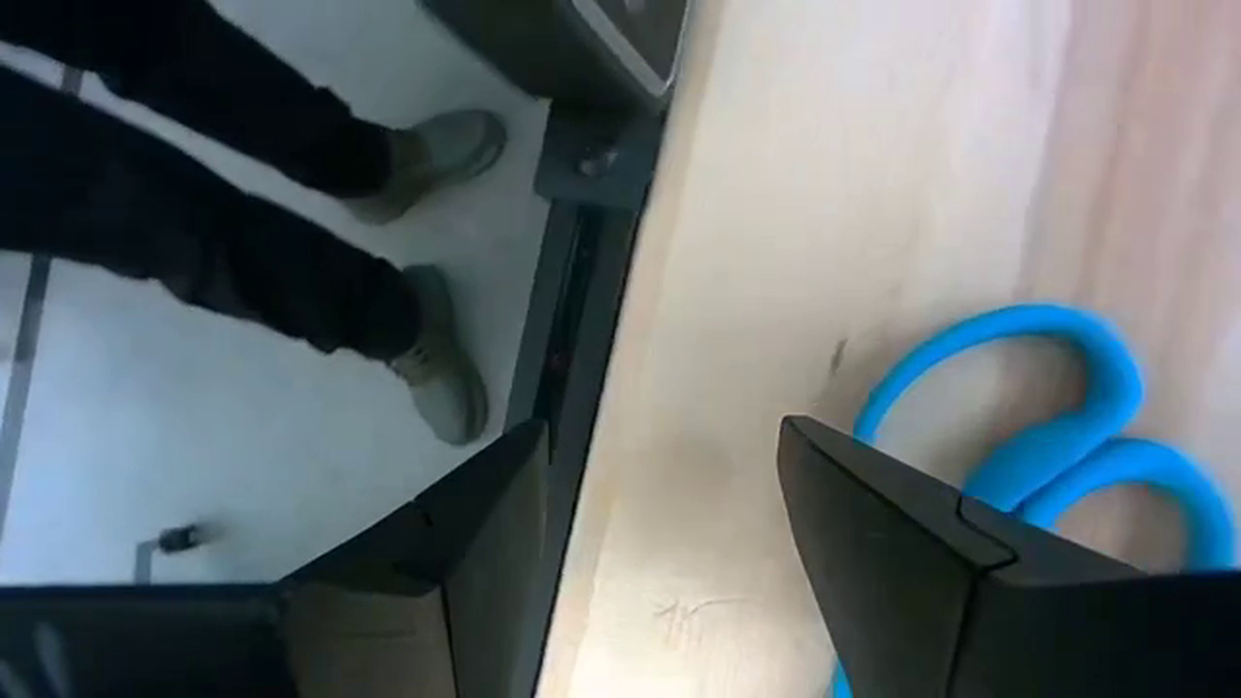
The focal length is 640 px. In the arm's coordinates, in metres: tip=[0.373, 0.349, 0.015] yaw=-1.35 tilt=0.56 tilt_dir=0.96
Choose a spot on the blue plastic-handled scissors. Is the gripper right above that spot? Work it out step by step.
Blue plastic-handled scissors: pixel (1067, 456)
Going straight down, the gripper lands at: (701, 443)
Gap right in the picture ≈ 0.060 m
Gap up in the picture ≈ 0.000 m
Picture right, in the arm's axes = (cos(yaw), sin(yaw)) = (cos(-1.35), sin(-1.35)) = (0.219, -0.976)
Picture up, in the arm's axes = (-sin(yaw), cos(yaw)) = (0.976, 0.219)
Move = gap right × picture right + gap up × picture up = 0.060 × (0.219, -0.976) + 0.000 × (0.976, 0.219) = (0.013, -0.059) m
Goal = tip + move = (0.373, 0.349) + (0.013, -0.059) = (0.386, 0.290) m
Distance to move = √(0.013² + (-0.059)²) = 0.060 m
Lined up (within 0.02 m)? 0.060 ≥ 0.02, so no
